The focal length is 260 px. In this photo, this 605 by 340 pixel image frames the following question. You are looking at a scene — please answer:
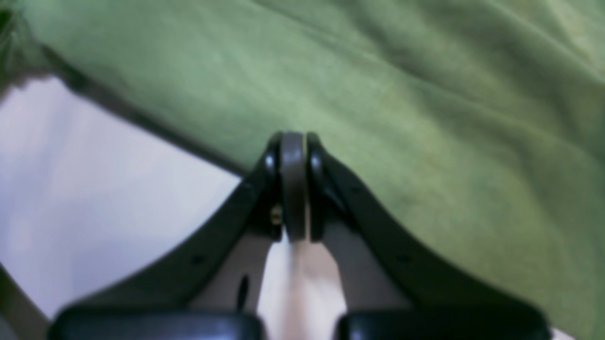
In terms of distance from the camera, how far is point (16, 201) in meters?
0.137

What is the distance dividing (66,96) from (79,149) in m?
0.030

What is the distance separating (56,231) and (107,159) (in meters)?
0.047

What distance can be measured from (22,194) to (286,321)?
155 mm

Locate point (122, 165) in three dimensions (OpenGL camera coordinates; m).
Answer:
(-0.093, 0.002, -0.133)

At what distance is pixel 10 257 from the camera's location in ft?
0.446

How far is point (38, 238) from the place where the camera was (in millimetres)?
135

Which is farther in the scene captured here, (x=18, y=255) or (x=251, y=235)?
(x=18, y=255)

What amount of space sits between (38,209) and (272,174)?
0.455ft

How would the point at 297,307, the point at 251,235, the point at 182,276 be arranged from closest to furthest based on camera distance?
the point at 182,276, the point at 251,235, the point at 297,307

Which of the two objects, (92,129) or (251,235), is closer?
(251,235)

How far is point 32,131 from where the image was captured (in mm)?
138

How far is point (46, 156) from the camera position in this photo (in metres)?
0.137

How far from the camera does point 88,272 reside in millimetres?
132

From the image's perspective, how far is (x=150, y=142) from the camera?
13.3cm

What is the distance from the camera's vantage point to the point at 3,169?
138 mm

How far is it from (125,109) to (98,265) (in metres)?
0.081

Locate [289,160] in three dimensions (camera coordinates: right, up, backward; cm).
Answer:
(-0.5, 0.3, -8.9)

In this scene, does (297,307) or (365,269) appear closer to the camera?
(365,269)

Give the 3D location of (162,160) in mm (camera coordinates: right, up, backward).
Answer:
(-72, 5, -132)

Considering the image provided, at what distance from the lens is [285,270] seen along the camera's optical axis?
0.122 meters

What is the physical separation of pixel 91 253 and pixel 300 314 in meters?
0.111

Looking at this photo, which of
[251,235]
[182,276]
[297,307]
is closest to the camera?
[182,276]
